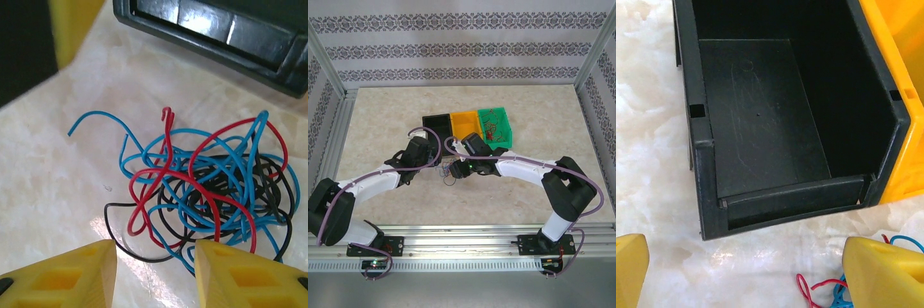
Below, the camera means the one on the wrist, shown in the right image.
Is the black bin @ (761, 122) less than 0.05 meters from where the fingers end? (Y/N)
N
